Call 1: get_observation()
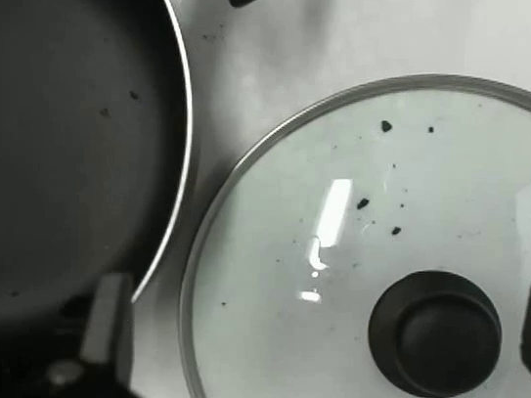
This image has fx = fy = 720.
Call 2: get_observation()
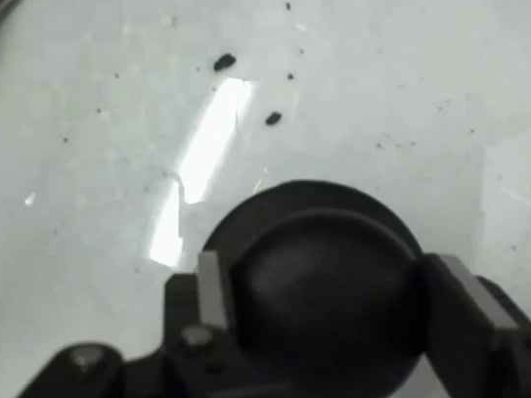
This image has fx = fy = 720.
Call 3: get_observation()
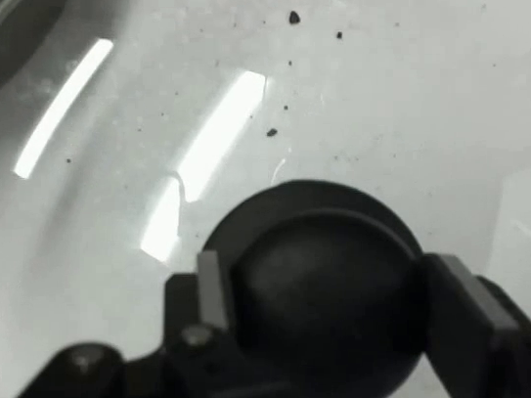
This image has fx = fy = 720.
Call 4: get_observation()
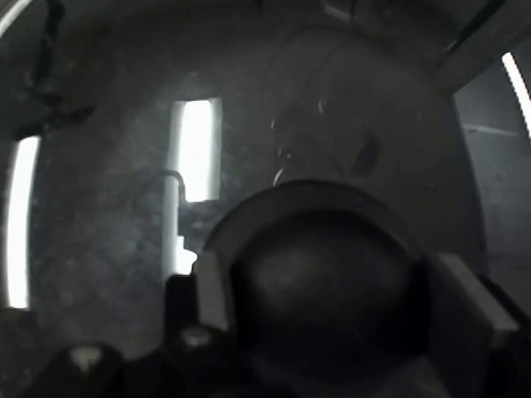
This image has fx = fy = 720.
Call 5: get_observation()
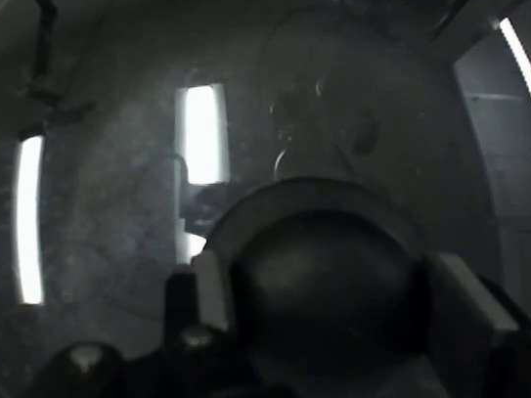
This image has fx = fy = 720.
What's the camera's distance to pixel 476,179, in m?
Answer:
0.21
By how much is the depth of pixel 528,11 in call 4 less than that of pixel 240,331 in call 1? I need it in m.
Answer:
0.17
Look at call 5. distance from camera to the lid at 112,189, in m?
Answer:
0.20
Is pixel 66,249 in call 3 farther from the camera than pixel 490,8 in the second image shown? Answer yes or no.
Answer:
yes
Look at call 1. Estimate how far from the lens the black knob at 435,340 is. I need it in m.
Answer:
0.36
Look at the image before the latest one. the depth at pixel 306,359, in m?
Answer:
0.16
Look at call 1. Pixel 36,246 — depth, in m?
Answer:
0.39
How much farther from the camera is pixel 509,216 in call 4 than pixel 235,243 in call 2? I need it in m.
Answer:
0.04
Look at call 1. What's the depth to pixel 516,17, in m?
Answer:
0.38
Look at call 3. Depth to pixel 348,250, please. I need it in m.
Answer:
0.16
